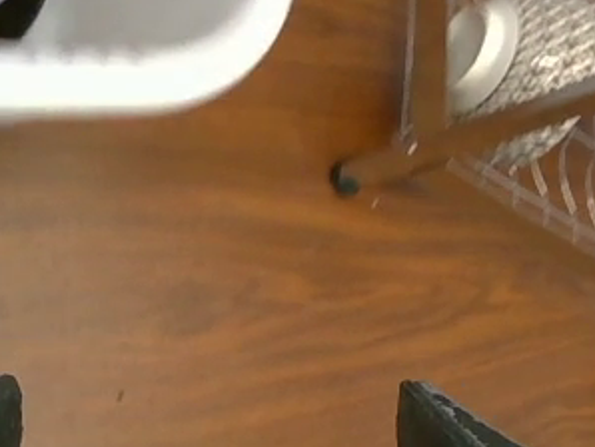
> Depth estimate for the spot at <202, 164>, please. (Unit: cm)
43.8
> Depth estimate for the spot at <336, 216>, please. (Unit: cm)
50.3
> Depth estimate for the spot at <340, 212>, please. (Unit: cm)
50.6
